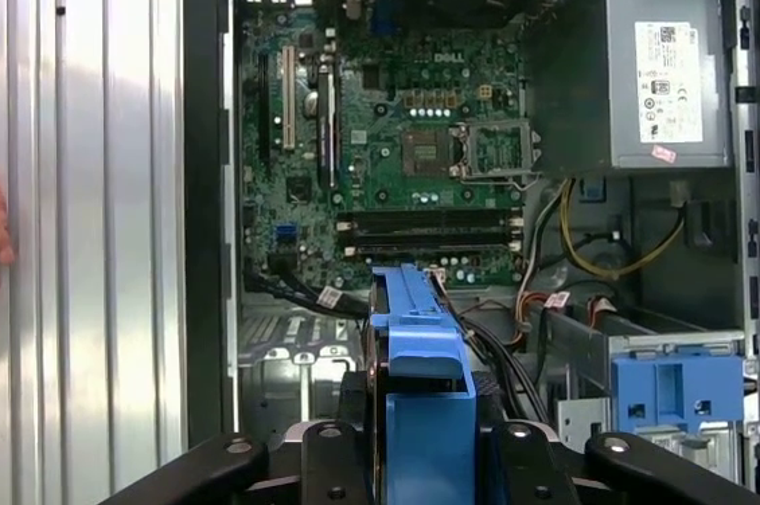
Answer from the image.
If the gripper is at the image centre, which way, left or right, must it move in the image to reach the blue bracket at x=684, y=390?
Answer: right
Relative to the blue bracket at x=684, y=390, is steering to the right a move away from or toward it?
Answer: toward
